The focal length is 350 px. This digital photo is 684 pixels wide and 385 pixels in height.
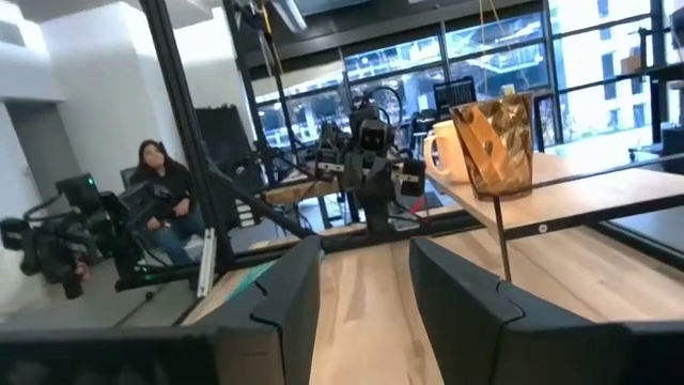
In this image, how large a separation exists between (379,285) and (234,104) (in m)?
3.546

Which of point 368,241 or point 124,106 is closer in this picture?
point 368,241

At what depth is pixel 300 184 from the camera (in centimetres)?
184.9

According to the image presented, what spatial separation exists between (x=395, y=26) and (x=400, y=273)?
4216 millimetres

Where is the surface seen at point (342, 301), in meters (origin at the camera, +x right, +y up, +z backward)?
(0.003, -0.174, -0.552)

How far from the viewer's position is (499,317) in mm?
62

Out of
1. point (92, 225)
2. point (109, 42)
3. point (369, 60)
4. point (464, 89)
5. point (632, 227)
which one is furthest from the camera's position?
point (369, 60)

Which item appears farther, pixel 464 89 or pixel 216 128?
pixel 464 89

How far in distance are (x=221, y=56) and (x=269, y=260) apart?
348.9cm

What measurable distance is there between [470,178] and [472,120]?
2.80 inches

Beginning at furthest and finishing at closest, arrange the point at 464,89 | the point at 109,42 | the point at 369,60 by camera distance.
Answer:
the point at 369,60 > the point at 464,89 > the point at 109,42

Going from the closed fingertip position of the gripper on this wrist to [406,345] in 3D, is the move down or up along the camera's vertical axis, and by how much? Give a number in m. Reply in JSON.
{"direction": "down", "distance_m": 0.166}

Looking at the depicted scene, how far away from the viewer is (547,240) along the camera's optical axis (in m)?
0.601

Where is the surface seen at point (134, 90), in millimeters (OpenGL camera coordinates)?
(-2019, 988, -3384)

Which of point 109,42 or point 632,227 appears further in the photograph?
point 109,42

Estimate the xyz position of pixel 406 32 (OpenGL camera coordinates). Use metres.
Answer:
(0.802, 1.923, -4.206)

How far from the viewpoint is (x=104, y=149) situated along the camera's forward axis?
3.437 metres

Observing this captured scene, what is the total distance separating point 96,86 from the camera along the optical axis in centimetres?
338.1

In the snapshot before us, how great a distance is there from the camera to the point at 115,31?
10.873ft

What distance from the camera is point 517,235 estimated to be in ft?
1.040

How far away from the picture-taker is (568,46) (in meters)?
3.989

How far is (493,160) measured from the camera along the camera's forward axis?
0.386 meters

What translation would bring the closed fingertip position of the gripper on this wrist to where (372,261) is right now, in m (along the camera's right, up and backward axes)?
(0.052, -0.117, -0.569)

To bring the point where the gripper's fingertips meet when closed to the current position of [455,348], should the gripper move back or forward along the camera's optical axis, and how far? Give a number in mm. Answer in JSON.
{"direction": "back", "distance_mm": 31}

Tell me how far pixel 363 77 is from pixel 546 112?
2253 mm

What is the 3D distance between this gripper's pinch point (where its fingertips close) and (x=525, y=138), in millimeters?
341

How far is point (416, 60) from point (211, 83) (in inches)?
94.97
